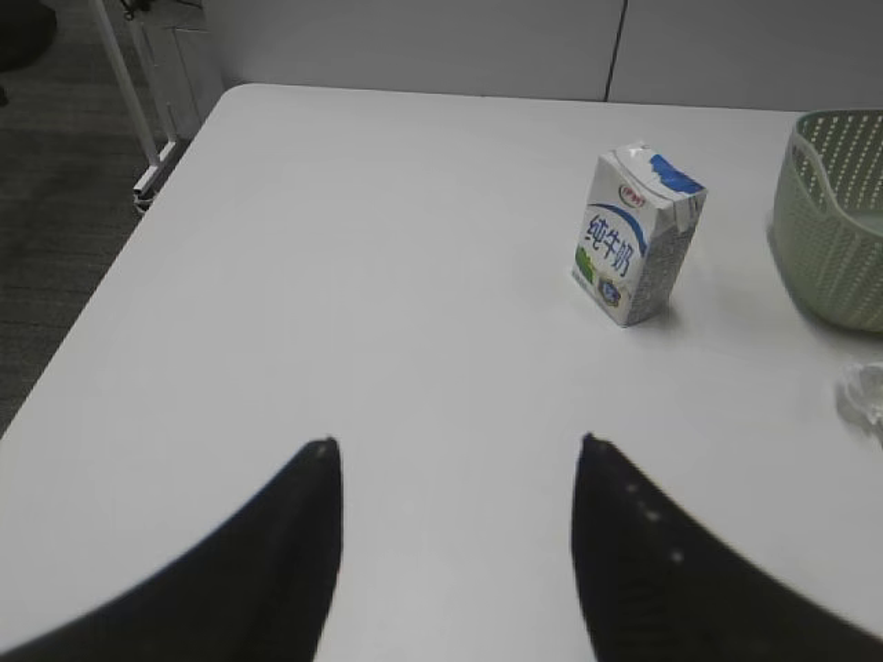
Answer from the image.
Input: Is the gripper going to be short of the basket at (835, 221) even after moving 600 mm in the direction it points?
a. No
b. Yes
Output: a
Input: Could you work out how far sideways the hand must move to line up with the basket?
a. 241 mm right
b. 241 mm left
Output: a
